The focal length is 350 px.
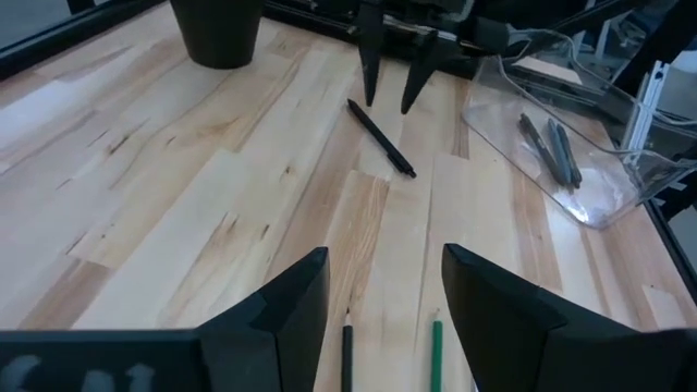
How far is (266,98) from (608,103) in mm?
507

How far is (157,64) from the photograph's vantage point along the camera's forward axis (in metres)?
0.43

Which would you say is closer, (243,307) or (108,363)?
(108,363)

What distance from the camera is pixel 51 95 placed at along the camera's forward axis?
35.5cm

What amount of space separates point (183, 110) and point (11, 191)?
16.3cm

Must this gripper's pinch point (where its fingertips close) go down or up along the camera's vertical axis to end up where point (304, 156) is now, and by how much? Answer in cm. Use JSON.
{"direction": "up", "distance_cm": 6.4}

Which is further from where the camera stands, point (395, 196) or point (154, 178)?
point (395, 196)

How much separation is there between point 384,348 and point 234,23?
0.38 m

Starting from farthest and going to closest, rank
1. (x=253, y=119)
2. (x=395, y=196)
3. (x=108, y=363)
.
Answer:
(x=253, y=119), (x=395, y=196), (x=108, y=363)

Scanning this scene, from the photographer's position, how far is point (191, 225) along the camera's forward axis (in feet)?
0.94

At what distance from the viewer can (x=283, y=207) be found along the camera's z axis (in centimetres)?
32.0

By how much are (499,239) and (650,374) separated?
32.9 cm

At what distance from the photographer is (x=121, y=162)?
1.036 feet

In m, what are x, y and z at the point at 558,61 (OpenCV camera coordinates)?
(0.314, -0.210, 0.533)

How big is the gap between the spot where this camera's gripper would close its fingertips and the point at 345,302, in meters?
0.17

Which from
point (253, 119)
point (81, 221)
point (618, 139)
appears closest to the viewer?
point (81, 221)

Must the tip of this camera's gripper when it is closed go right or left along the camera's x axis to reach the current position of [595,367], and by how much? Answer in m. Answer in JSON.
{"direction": "right", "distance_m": 0.023}

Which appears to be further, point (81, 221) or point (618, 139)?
point (618, 139)

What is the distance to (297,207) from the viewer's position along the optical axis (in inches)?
12.72

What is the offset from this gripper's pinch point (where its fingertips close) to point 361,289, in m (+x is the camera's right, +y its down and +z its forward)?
(-0.003, 0.052, 0.171)

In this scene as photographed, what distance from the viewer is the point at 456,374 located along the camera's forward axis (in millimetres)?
250

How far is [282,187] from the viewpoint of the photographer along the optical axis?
0.34 meters

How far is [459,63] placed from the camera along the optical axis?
0.57 m

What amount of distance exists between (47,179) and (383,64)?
0.45 meters

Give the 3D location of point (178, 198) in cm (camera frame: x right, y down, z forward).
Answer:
(-15.0, -0.1, 30.2)

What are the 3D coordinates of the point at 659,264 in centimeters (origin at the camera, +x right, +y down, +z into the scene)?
(32.8, 6.9, 37.3)

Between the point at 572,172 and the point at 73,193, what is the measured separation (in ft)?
1.69
